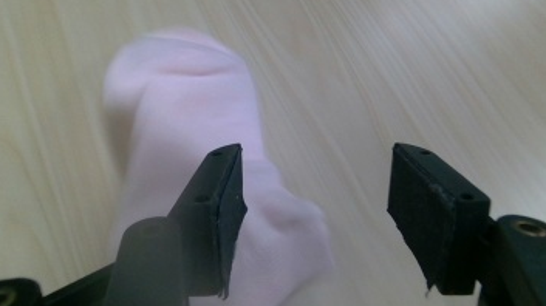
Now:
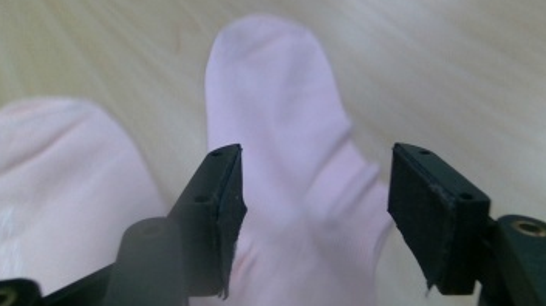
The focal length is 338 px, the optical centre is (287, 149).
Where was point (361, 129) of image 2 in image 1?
hidden
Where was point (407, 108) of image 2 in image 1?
hidden
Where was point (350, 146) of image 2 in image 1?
hidden
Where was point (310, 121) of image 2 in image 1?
hidden
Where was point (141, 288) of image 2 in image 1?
on the gripper
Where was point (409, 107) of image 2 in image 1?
hidden
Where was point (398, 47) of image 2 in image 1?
[521, 169]
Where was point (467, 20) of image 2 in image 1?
out of view
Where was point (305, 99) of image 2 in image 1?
hidden
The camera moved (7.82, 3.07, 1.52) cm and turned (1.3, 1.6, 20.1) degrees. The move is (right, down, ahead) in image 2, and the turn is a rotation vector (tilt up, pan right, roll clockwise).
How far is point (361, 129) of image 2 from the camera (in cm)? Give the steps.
Same point in image 1: hidden, so can't triangulate
Depth ≈ 18.2 cm
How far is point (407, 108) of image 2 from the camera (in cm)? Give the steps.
Same point in image 1: hidden, so can't triangulate
Depth ≈ 19.0 cm
